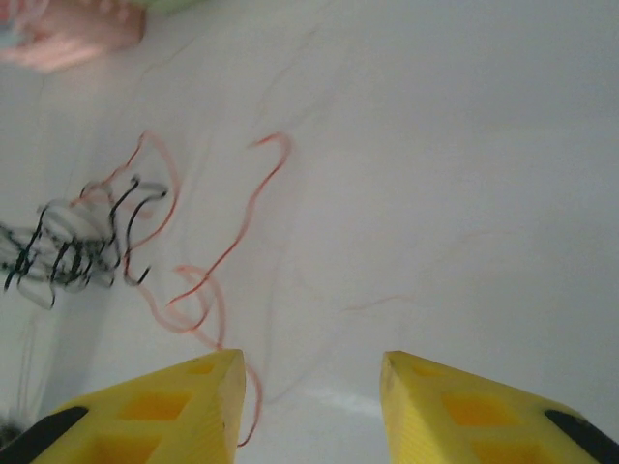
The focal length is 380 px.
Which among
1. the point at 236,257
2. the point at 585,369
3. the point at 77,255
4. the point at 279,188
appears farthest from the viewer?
the point at 77,255

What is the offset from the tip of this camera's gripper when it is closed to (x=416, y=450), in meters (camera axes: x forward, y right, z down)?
(-0.027, 0.018, 0.005)

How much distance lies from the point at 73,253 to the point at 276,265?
0.927ft

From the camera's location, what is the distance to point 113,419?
0.061 m

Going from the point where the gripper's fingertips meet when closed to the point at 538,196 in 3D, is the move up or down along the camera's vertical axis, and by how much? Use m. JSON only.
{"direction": "up", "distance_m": 0.050}

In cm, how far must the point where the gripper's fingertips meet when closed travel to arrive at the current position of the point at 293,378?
17.1

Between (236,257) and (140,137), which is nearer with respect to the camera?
(236,257)

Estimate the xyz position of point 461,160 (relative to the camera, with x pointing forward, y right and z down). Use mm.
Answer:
(196, 80, -37)

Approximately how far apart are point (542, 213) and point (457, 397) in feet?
0.455

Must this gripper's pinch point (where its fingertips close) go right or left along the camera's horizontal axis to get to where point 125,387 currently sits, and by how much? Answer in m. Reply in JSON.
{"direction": "left", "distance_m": 0.036}

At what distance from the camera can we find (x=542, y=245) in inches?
6.92

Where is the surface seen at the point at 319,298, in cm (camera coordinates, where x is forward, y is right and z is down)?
(24.2, 0.8, 4.2)

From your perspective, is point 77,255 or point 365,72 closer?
point 365,72

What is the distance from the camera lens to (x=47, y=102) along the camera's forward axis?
460 millimetres

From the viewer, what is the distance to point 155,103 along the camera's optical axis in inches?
13.42

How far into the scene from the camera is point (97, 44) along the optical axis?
14.18 inches

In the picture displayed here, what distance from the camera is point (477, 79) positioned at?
19.2 cm

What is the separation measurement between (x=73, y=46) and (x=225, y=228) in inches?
10.07

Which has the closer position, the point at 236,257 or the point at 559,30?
the point at 559,30

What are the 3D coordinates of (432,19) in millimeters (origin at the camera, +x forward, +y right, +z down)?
(205, 68, -116)

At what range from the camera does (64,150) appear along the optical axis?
17.13 inches

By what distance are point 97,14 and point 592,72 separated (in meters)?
0.354

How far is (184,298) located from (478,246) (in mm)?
231

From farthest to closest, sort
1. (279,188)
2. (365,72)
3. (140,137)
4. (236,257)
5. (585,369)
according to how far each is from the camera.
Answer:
(140,137)
(236,257)
(279,188)
(365,72)
(585,369)

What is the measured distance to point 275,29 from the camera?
0.266 m

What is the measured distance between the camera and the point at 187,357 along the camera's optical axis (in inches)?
12.28

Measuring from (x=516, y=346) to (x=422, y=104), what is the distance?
13.3 cm
